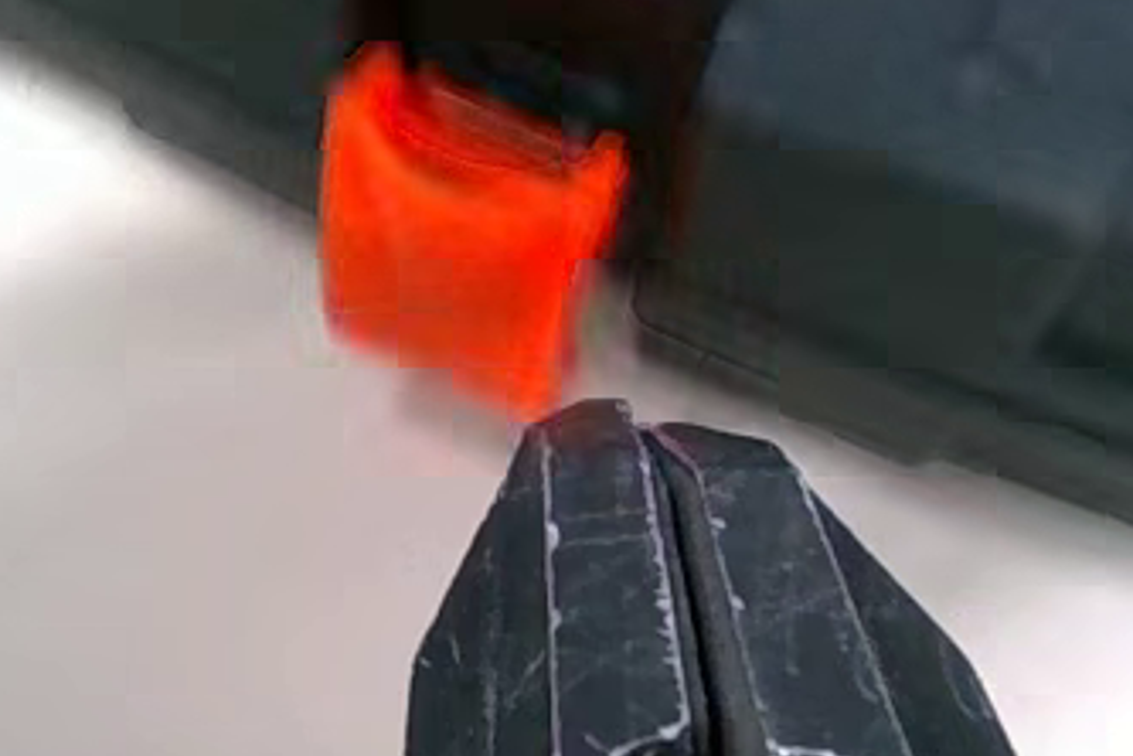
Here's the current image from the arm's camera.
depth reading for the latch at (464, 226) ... 5 inches
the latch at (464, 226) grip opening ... 1 inch
